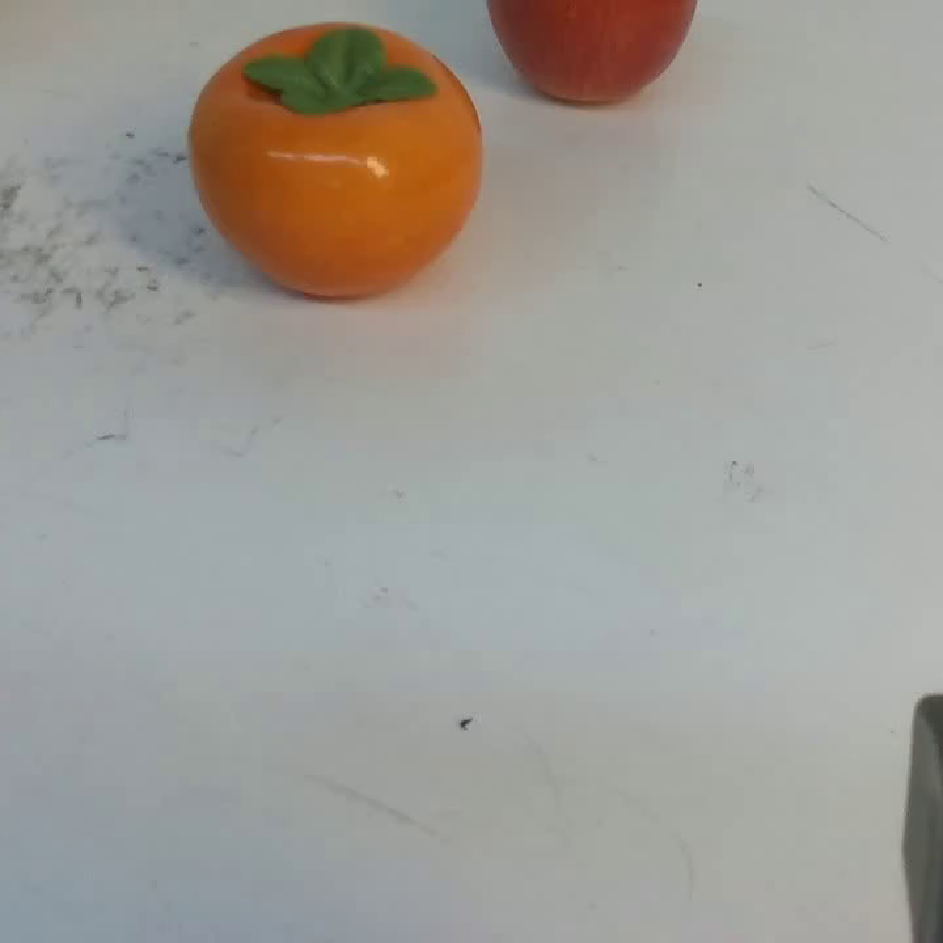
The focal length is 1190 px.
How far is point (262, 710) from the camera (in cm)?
25.3
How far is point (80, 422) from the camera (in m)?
0.31
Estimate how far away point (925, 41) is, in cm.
54.5
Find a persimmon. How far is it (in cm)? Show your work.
Position in the image: (334, 172)
Opposite edges: (237, 53), (439, 255)
Apparent size = √((439 - 237)² + (255 - 53)²) = 286 px
Physical size ≈ 8.1 cm
Distance from the camera = focal length · physical size / apparent size = 1190 · 8.1 / 286 = 33.7 cm
